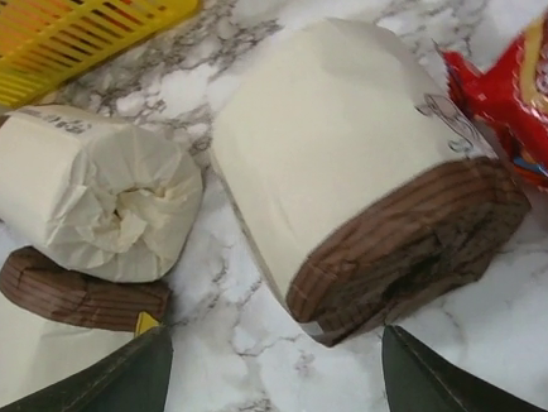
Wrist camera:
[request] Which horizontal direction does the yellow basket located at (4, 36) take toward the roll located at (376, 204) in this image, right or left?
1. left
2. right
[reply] 2
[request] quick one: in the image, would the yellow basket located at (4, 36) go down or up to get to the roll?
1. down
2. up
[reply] 1
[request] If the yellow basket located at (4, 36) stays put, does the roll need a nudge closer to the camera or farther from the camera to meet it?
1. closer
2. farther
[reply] 2
